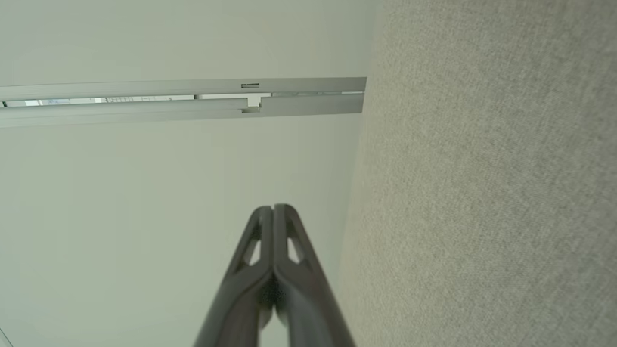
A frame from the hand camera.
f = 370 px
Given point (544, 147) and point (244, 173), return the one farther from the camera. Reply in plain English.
Point (244, 173) is deeper.

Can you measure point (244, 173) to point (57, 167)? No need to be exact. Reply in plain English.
15 in or so.

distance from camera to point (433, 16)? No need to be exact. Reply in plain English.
It's roughly 10 in from the lens.

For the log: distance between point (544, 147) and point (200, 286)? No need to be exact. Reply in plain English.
~37 in

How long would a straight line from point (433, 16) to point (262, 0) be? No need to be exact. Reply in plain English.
Around 18 in.

